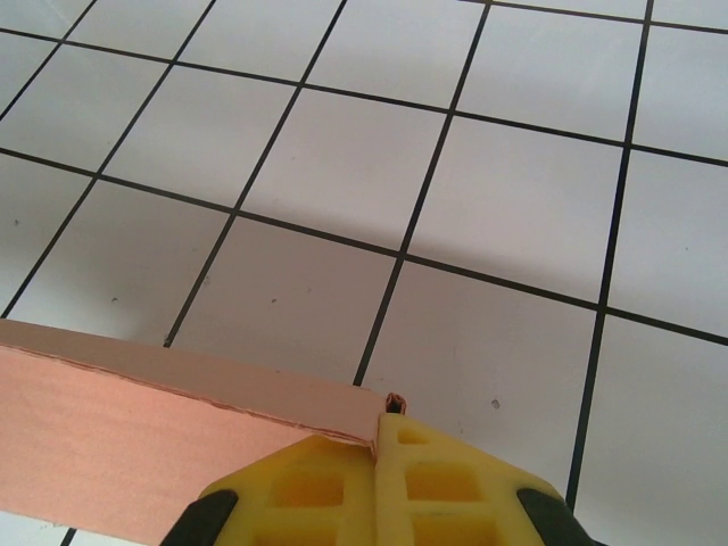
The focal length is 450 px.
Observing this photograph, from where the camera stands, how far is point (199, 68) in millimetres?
309

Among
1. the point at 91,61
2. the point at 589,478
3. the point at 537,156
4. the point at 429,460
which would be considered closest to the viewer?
the point at 429,460

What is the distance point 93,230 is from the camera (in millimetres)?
264

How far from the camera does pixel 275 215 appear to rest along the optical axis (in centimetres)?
25.4

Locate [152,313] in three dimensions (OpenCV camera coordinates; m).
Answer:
(-0.112, 0.019, 0.237)

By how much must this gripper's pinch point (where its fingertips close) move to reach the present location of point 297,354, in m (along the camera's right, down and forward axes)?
(-0.034, 0.003, 0.127)

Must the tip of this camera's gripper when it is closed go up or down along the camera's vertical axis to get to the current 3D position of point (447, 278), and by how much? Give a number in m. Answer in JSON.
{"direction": "up", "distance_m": 0.034}

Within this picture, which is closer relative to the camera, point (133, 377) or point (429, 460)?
point (429, 460)

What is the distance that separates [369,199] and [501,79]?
0.117 m

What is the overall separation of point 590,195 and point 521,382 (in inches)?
4.31

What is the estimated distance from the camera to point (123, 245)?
257 mm

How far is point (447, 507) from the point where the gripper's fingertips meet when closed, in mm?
35

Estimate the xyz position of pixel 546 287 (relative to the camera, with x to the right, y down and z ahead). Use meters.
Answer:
(0.090, 0.005, 0.220)

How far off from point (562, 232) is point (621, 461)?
4.32 inches

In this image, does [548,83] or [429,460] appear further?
[548,83]

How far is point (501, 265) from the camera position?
22.7 centimetres

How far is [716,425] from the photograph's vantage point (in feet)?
0.616

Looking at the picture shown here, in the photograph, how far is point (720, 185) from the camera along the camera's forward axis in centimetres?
23.2

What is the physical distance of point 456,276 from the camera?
0.746 ft

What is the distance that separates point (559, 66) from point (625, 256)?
0.131m

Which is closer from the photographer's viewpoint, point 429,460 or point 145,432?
point 429,460

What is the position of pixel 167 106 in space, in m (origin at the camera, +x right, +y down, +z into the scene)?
(-0.131, -0.114, 0.298)

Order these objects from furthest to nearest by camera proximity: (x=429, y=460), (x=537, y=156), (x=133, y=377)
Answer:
(x=537, y=156)
(x=133, y=377)
(x=429, y=460)

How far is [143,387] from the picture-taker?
9.3 centimetres

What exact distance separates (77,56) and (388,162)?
25.5 centimetres

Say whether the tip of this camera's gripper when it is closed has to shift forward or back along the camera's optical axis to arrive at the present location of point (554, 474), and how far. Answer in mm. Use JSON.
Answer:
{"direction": "forward", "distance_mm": 94}

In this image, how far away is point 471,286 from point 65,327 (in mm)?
216
